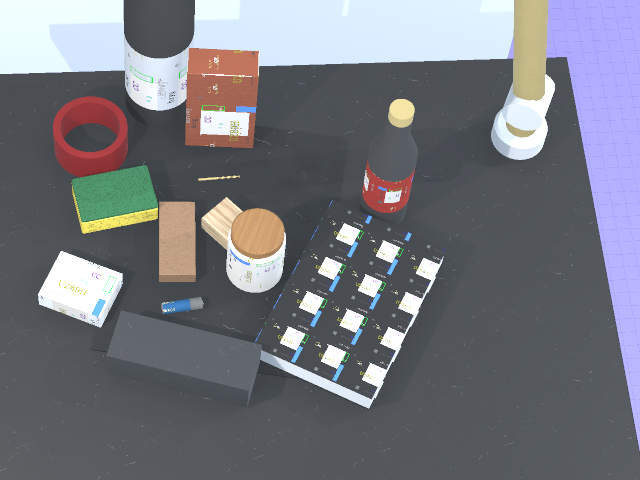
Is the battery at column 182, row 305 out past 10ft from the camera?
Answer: no
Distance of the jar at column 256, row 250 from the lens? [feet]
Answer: The distance between the lens and the jar at column 256, row 250 is 7.7ft.
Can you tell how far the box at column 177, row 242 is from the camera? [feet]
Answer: In camera coordinates, the box at column 177, row 242 has a depth of 8.0ft.
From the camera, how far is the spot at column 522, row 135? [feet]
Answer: The spot at column 522, row 135 lies at roughly 8.3ft from the camera.
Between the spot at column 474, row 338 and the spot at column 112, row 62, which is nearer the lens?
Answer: Out of the spot at column 112, row 62 and the spot at column 474, row 338, closest to the camera is the spot at column 474, row 338.
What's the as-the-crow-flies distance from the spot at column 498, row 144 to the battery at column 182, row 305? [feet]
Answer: The vector from the spot at column 498, row 144 to the battery at column 182, row 305 has a length of 1.6ft.
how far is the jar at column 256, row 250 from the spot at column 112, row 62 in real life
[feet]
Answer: In the real scene, the spot at column 112, row 62 and the jar at column 256, row 250 are separated by 2.5ft, point to point.
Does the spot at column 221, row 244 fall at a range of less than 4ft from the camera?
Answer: no
